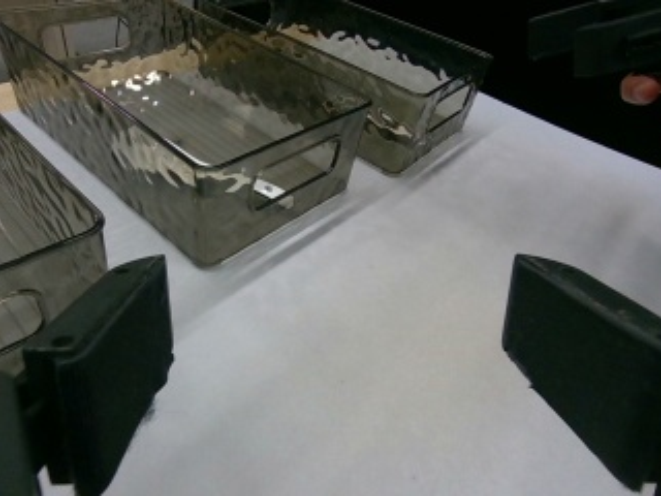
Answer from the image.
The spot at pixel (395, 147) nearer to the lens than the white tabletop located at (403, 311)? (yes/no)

no

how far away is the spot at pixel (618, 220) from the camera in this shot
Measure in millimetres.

414 millimetres

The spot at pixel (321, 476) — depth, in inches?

7.9 inches

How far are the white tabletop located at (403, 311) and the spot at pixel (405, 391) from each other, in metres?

0.056 metres

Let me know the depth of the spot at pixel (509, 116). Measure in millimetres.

542 millimetres

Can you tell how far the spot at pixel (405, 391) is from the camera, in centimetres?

24.0 centimetres

